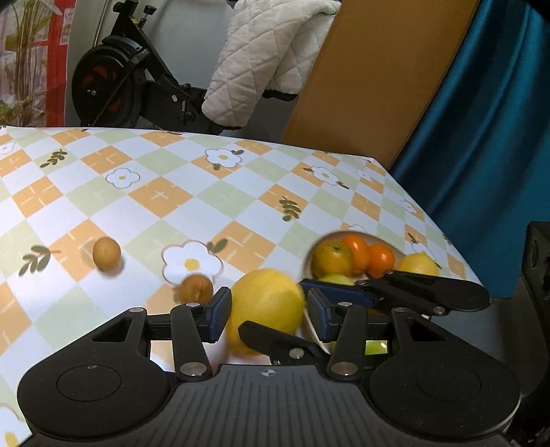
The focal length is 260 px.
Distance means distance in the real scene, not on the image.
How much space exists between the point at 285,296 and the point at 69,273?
17.9 centimetres

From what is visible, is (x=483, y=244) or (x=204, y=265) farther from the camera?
(x=483, y=244)

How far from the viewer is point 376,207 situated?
16.65 inches

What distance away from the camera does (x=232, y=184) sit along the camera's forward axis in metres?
0.330

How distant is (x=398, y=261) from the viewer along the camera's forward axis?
29.5 centimetres

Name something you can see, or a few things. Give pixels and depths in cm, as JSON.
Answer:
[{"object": "large lemon", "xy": [264, 309], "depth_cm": 14.1}, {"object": "small brown fruit", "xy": [196, 288], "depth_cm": 17.8}, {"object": "checked tablecloth", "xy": [240, 192], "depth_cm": 32.3}, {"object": "white bowl", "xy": [370, 238], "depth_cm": 30.0}]

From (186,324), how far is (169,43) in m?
1.380

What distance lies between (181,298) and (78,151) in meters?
0.272

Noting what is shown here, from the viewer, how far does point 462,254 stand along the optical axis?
49.1 cm

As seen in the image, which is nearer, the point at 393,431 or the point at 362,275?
the point at 393,431

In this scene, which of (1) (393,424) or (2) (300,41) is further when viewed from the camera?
(2) (300,41)

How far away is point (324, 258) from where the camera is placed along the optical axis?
0.233 metres

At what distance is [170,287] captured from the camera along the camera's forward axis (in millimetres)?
200

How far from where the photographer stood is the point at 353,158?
22.52 inches

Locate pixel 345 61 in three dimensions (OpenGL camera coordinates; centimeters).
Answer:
(18.2, 40.8, -49.0)

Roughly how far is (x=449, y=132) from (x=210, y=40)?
108.2 centimetres

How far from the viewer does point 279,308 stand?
0.467ft

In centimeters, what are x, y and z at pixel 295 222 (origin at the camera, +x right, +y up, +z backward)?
(3.2, 1.4, -31.7)
